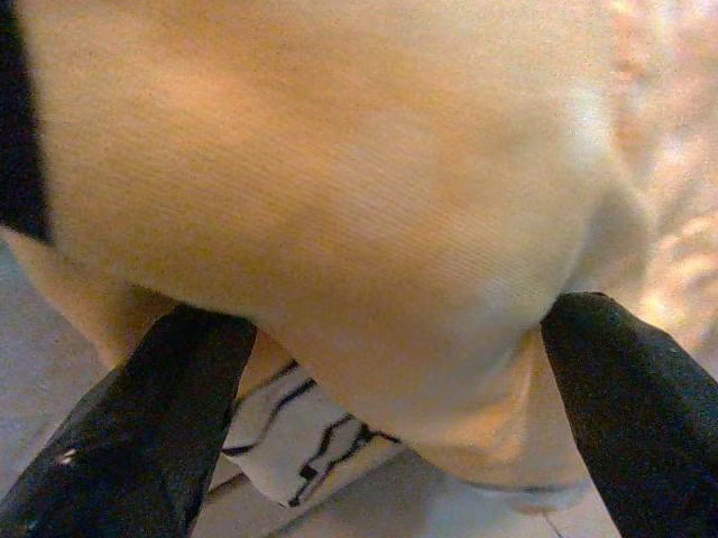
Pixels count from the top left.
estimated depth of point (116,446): 5.8 centimeters
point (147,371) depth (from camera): 6.7 centimeters
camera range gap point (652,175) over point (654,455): 3.6 centimeters
